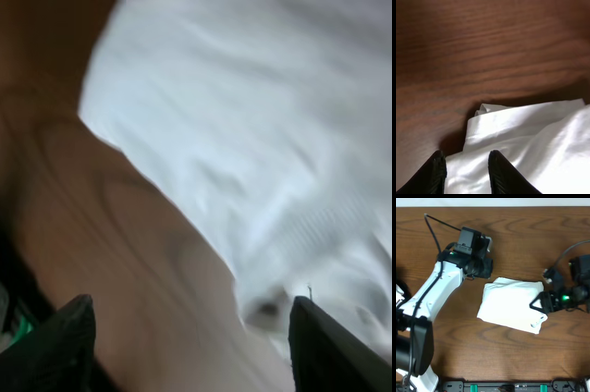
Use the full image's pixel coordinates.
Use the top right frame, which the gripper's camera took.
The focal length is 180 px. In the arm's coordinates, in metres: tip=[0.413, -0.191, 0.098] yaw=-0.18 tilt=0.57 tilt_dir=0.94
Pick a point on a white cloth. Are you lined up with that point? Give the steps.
White cloth: pixel (553, 140)
Going straight down, the gripper lands at: (441, 131)
Error right in the picture ~ 0.106 m
Error up in the picture ~ -0.005 m
Picture right, in the arm's axes = (cos(yaw), sin(yaw)) = (cos(-0.18), sin(-0.18)) = (0.984, -0.179)
Picture up, in the arm's axes = (-sin(yaw), cos(yaw)) = (0.179, 0.984)
Move = error right * picture right + error up * picture up = 0.106 * (0.984, -0.179) + (-0.005) * (0.179, 0.984) = (0.103, -0.024) m
Goal = tip + move = (0.413, -0.191) + (0.103, -0.024) = (0.516, -0.215) m
Distance to move = sqrt(0.103**2 + (-0.024)**2) = 0.106 m
Lined up (within 0.02 m)? 0.106 >= 0.02, so no
